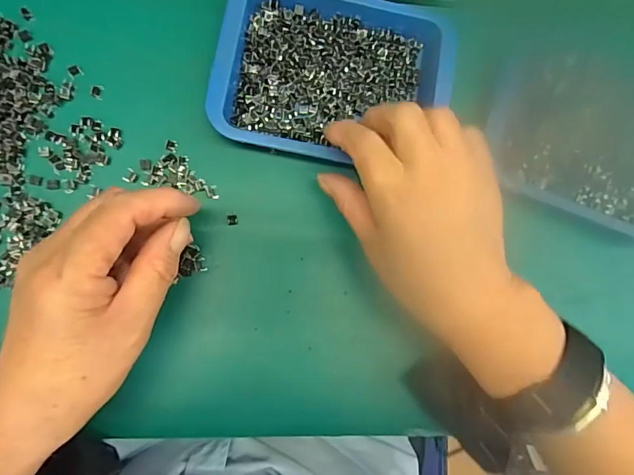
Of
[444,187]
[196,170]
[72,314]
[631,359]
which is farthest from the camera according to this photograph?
[631,359]

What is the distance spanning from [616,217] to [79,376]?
33.5cm

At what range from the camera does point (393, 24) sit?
31.9 cm

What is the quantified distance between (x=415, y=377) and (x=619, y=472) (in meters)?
0.11

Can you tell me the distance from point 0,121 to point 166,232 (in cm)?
14.9

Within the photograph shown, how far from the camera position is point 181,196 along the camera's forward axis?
0.727 feet

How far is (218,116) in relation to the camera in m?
0.28

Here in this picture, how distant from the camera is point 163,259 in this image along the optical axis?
0.712 feet

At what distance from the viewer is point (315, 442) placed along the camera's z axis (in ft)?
1.33

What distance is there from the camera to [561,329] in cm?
25.3

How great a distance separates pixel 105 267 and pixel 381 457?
350 millimetres

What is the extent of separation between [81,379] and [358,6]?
0.28 metres

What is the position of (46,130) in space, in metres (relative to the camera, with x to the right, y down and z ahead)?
(-0.174, -0.069, 0.281)

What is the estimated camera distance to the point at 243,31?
11.64 inches

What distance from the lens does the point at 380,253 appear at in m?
0.25

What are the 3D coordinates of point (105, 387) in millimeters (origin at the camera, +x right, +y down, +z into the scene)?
(-96, 67, 206)

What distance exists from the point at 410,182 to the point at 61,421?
0.634 feet

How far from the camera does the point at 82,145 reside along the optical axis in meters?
0.28

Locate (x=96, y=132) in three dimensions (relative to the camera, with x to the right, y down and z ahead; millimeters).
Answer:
(-143, -69, 285)

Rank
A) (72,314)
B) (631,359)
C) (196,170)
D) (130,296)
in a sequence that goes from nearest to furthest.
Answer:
(72,314)
(130,296)
(196,170)
(631,359)

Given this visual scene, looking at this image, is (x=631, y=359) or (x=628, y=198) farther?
(x=631, y=359)

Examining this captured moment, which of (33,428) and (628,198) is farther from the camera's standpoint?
(628,198)

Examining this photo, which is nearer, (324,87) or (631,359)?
(324,87)
